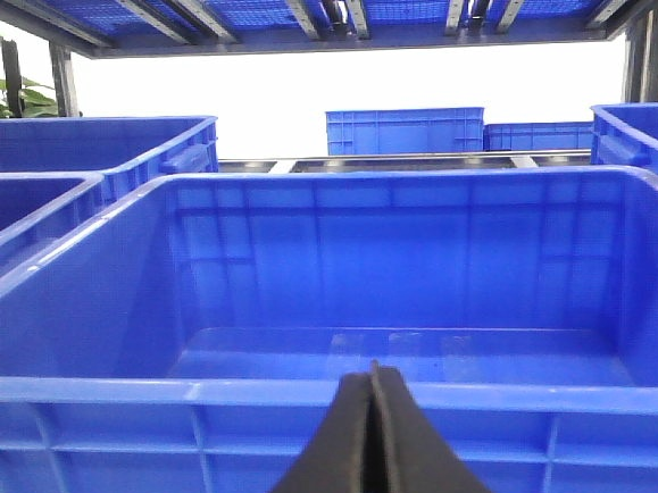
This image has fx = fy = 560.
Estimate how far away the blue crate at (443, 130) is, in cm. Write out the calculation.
Physical size ≈ 42.2 cm
Opposite edges: (328, 133), (482, 129)
Size in pixels = √((482 - 328)² + (133 - 129)²) = 154 px
Depth = focal length × physical size / size in pixels = 560 × 42.2 / 154 = 153.5 cm
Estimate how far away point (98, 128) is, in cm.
83.7
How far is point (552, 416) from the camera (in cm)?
20.9
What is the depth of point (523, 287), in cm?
52.8
